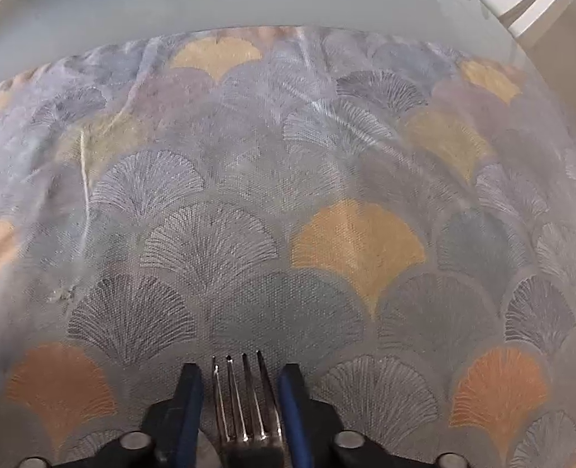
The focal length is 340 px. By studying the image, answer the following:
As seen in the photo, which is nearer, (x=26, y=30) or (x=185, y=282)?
(x=185, y=282)

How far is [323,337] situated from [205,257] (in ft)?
0.191

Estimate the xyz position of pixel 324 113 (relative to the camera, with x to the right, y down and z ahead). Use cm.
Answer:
(2.1, -6.5, 17.8)

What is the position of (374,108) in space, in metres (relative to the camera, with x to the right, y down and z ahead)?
(0.050, -0.072, 0.182)

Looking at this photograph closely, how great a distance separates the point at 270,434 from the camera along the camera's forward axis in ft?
0.352

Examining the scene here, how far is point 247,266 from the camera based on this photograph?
0.458 ft

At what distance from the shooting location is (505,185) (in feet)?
0.545

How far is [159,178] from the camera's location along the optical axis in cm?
15.7

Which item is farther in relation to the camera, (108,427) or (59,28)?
(59,28)

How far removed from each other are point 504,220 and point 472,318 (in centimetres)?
5.9

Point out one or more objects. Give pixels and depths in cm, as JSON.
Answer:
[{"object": "fork", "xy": [251, 428], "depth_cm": 10.8}]

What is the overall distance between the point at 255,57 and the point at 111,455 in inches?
8.49

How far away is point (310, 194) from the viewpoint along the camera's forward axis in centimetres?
15.6

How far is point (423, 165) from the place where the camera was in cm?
16.7

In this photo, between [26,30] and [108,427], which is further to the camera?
[26,30]

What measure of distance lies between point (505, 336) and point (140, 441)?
151 millimetres

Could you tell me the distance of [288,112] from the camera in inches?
6.99

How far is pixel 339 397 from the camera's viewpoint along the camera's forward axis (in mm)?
118
